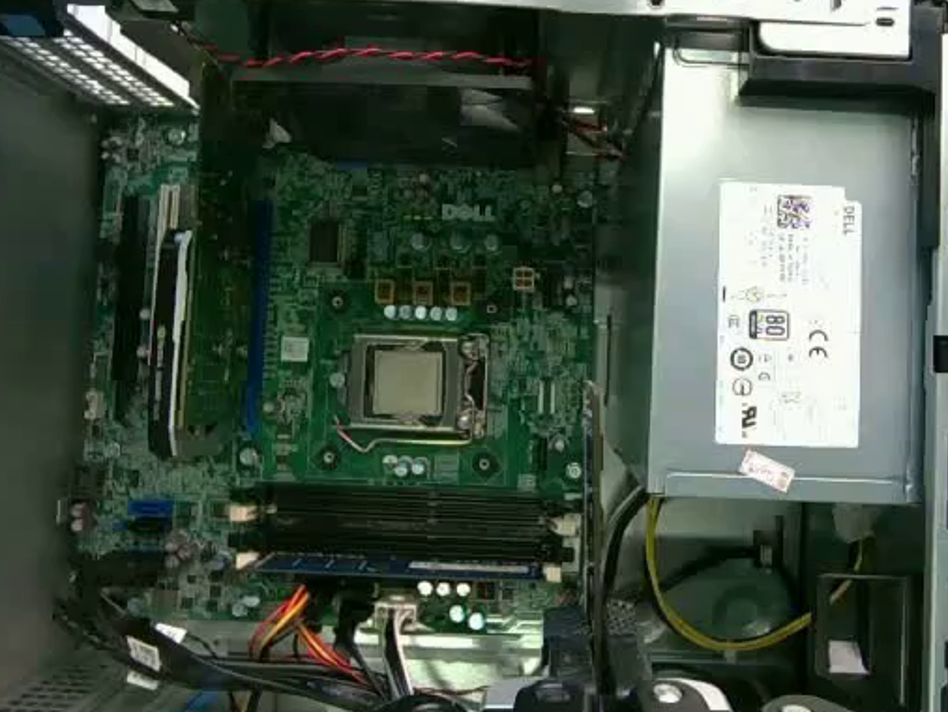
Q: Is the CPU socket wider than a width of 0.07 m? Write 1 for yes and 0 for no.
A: 0
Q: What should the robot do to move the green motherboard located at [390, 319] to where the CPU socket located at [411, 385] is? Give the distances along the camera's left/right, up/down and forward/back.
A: 0.011 m to the right, 0.031 m down and 0.004 m back.
